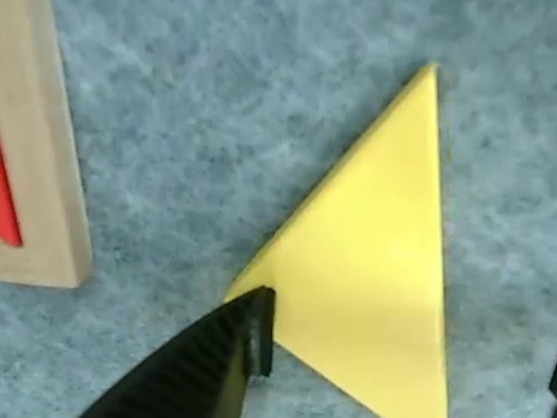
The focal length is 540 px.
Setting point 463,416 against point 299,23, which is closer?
point 299,23

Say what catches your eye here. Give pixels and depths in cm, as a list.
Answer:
- yellow triangle [378,273]: 10.8 cm
- wooden tray [47,93]: 10.0 cm

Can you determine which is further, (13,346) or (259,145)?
(13,346)

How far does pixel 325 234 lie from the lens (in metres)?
0.105

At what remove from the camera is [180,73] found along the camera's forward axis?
10.2cm

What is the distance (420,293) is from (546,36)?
0.053 metres

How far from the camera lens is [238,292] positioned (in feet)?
0.393

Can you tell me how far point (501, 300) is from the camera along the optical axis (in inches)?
4.64

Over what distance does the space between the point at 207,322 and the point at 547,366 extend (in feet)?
0.266

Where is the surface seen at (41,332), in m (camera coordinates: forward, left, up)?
(0.142, 0.060, -0.031)

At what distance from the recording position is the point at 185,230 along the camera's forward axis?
12.0cm

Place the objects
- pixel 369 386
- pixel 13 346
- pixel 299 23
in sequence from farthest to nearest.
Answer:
pixel 13 346, pixel 369 386, pixel 299 23

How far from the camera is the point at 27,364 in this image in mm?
149

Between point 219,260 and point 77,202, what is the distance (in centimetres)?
3.2

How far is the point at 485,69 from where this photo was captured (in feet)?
0.307

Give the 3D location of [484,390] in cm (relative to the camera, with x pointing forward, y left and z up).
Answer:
(13.2, -5.1, -4.5)

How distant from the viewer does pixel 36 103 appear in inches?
3.93
